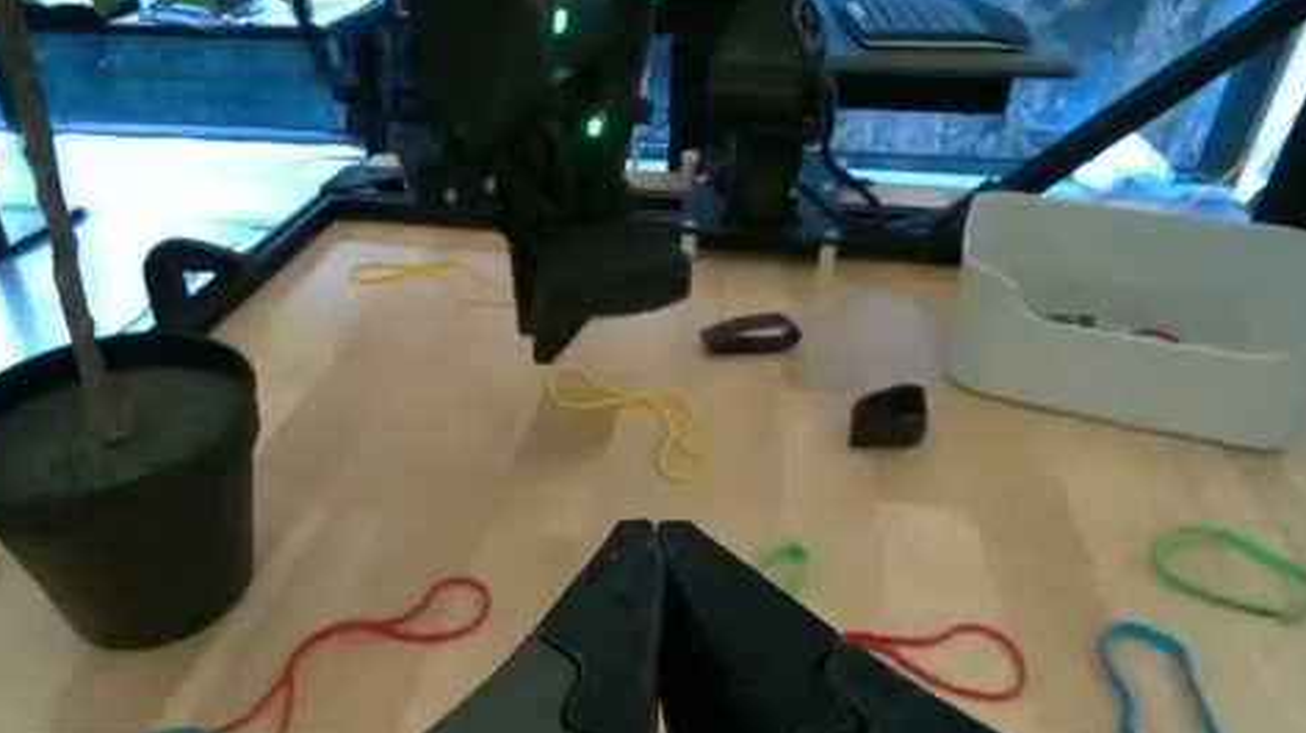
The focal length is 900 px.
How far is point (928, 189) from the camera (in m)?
0.793
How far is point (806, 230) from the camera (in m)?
0.692
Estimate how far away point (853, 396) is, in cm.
53.4
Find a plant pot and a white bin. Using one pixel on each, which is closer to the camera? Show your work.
Plant pot: at (123, 518), depth ~ 32.3 cm
White bin: at (1246, 286), depth ~ 55.1 cm
Compare the depths: 32.3 < 55.1
Answer: plant pot
